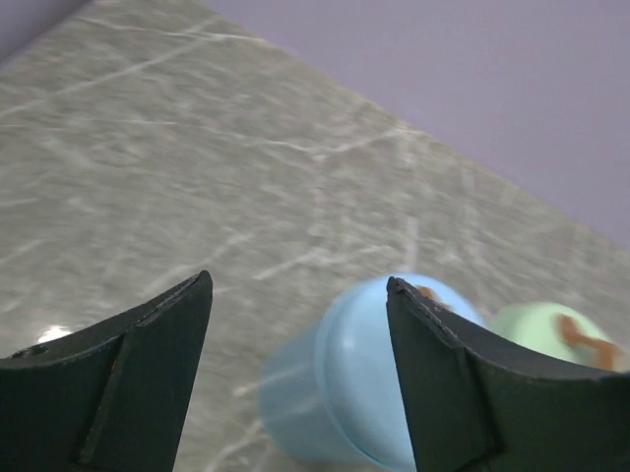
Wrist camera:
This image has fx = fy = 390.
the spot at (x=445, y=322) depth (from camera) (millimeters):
97
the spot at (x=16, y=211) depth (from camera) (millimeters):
320
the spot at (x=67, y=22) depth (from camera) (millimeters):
427
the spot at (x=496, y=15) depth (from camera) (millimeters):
446
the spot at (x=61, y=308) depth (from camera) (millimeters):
302
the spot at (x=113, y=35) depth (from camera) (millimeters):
443
